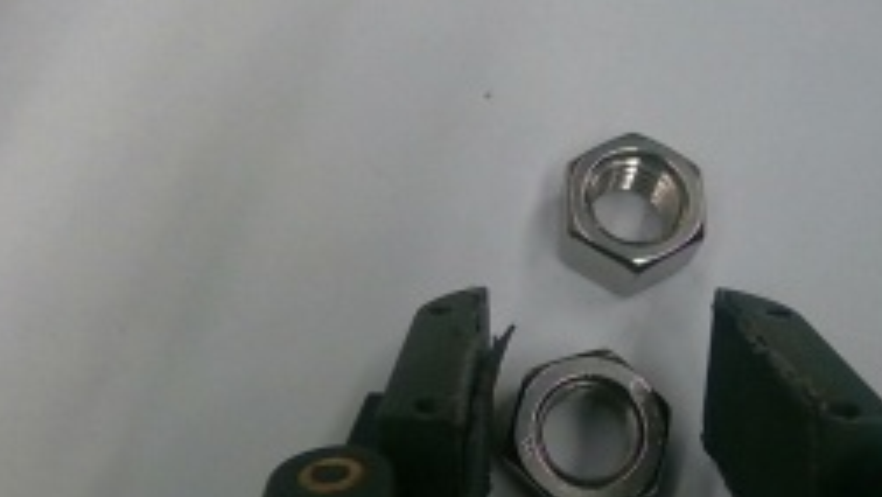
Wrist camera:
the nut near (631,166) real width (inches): 0.8
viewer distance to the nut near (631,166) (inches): 4.6
